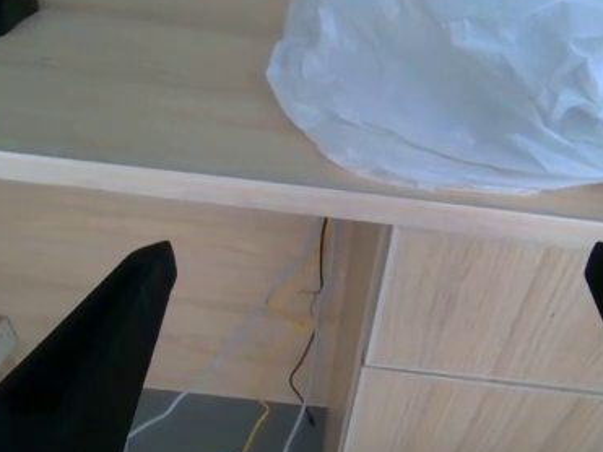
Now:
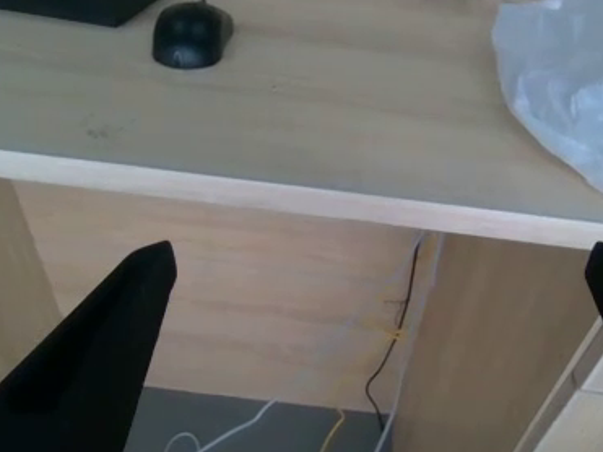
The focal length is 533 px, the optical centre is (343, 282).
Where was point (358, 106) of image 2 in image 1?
[109, 78]
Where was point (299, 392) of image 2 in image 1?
[232, 385]
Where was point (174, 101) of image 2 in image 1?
out of view
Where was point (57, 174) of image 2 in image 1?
out of view
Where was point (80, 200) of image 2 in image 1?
out of view
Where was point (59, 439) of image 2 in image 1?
on the gripper
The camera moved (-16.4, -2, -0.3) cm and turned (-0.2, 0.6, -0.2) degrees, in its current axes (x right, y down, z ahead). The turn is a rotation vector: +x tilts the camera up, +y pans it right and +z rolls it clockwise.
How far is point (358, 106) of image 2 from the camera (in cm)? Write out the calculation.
Same point in image 1: (109, 78)
Lens distortion: small
With the camera's turn undone = (109, 78) rotated by (0.2, -0.6, 0.2) degrees = (103, 74)
Parallax in x = 103 - 358 = -255 px
Pixels from centre = 103 - 343 = -240 px
Depth = (focal length × move right - pixels from centre × move ahead) / parallax = (533 × (-16.4) - (-240) × (-0.3)) / (-255) = (-8741.2 - 72) / (-255) = -8813.2 / (-255) = 34.6 cm
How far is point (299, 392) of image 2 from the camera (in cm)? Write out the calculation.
Same point in image 1: (232, 385)
Lens distortion: small
With the camera's turn undone = (232, 385) rotated by (0.2, -0.6, 0.2) degrees = (226, 383)
Parallax in x = 226 - 299 = -73 px
Pixels from centre = 226 - 343 = -117 px
Depth = (focal length × move right - pixels from centre × move ahead) / parallax = (533 × (-16.4) - (-117) × (-0.3)) / (-73) = (-8741.2 - 35.1) / (-73) = -8776.3 / (-73) = 120.2 cm
